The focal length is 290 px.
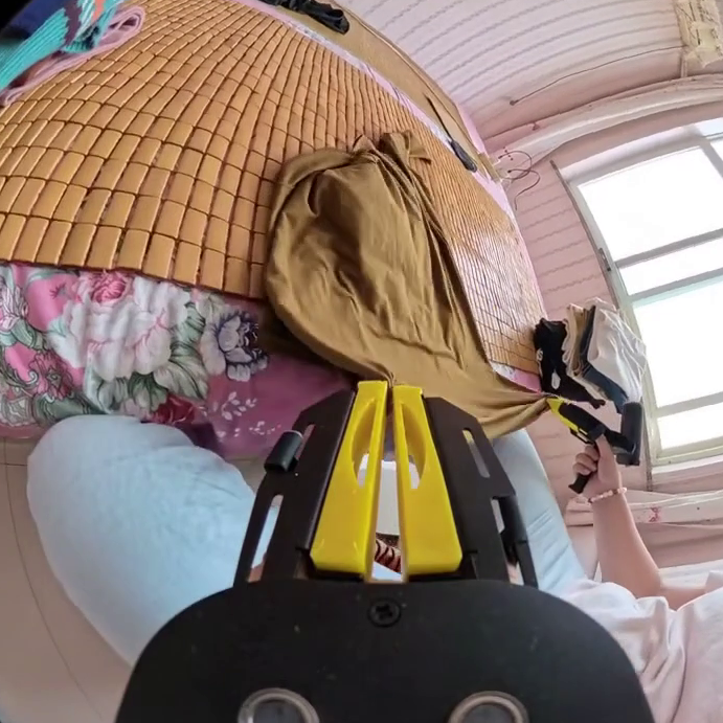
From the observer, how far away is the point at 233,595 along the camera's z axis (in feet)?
0.15

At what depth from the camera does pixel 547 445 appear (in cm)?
166.5

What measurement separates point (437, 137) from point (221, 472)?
1.20m

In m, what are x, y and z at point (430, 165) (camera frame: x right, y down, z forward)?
(0.178, -0.555, 0.716)

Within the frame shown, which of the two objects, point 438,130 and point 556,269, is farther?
point 556,269

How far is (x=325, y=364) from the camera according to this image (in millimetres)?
310

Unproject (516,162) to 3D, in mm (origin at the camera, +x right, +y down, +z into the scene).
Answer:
(1105, -1526, 1733)

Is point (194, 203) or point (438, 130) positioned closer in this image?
point (194, 203)

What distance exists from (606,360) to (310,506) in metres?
0.93

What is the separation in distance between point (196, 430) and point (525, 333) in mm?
945

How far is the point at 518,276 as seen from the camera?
102.6 centimetres

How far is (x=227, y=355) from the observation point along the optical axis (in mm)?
245

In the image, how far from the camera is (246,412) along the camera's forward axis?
254mm

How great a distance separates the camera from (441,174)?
0.75 meters

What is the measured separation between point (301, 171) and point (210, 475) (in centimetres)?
37.2

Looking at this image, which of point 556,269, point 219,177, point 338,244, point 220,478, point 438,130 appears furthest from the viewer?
point 556,269

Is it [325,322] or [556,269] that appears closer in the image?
[325,322]

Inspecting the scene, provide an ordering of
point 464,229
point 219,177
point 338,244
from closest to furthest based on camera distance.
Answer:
point 219,177 < point 338,244 < point 464,229

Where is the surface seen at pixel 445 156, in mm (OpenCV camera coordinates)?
(264, -709, 849)

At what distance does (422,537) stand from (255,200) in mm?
356

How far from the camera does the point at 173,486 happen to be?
160 mm

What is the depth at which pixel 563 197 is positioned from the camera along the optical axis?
5.262ft

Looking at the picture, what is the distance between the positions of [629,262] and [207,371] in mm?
2368
